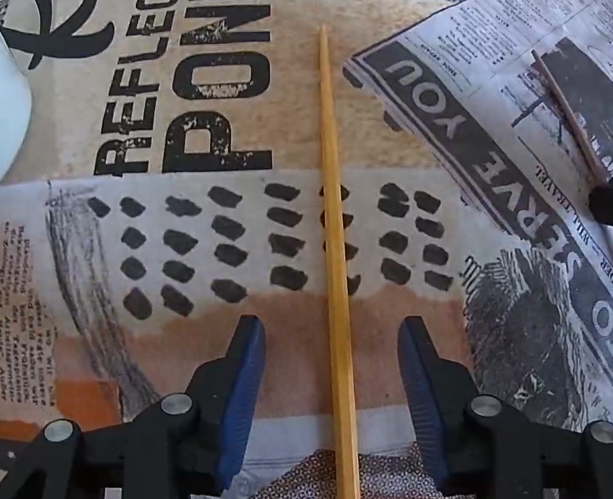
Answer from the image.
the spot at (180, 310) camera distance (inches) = 5.0
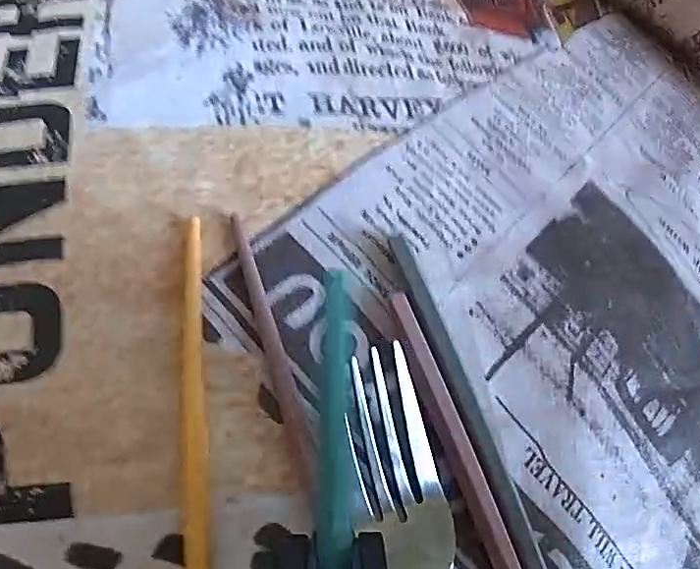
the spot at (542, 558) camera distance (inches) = 5.4
